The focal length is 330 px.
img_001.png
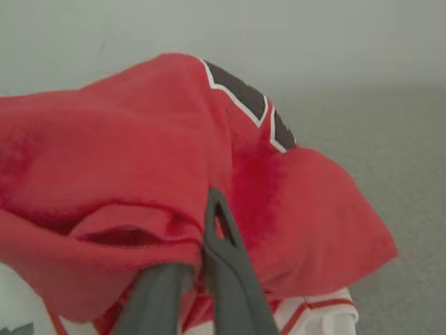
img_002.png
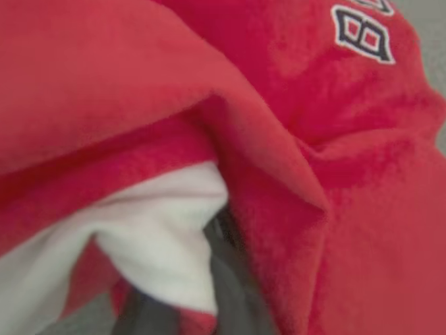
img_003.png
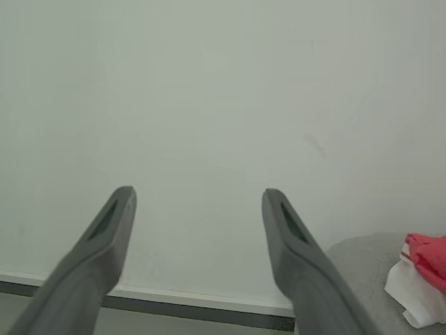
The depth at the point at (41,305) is 6.3cm.
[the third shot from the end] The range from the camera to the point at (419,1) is 41.7cm.
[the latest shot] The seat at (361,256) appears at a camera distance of 42.7cm.
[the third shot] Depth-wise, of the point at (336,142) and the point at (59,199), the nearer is the point at (336,142).
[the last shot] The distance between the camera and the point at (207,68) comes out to 54.2cm.
